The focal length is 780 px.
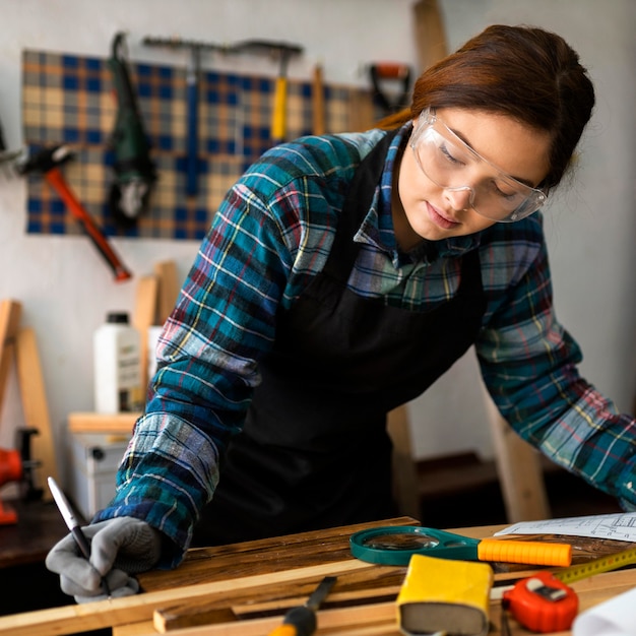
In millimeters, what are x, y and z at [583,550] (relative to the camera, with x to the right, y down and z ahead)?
(413, 361, 1211)

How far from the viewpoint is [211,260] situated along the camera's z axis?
4.21 feet

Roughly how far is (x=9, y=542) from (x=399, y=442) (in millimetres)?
1362

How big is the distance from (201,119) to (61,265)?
0.73 m

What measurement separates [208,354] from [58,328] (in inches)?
63.7

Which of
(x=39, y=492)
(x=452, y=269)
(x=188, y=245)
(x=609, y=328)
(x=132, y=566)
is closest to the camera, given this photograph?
(x=132, y=566)

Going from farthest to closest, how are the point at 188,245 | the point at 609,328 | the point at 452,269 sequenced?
the point at 609,328 > the point at 188,245 > the point at 452,269

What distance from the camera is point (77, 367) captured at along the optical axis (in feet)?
8.84

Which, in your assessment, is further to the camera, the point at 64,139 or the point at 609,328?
the point at 609,328

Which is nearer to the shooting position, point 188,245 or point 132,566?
point 132,566

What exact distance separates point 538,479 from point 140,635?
2.25 metres

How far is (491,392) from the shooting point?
69.1 inches

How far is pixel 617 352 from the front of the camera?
3.67 m

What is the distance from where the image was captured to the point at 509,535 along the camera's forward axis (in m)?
1.25

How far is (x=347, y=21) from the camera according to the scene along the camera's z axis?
10.00ft

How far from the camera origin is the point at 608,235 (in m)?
3.62

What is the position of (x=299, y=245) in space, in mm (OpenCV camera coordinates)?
(-32, -124, 1333)

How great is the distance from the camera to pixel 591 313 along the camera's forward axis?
11.8 feet

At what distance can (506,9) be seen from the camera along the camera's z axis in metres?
3.33

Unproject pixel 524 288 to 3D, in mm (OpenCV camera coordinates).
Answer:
(435, -63, 1637)

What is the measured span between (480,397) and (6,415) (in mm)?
1903

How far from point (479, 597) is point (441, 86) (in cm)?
78

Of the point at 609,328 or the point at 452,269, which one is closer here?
the point at 452,269
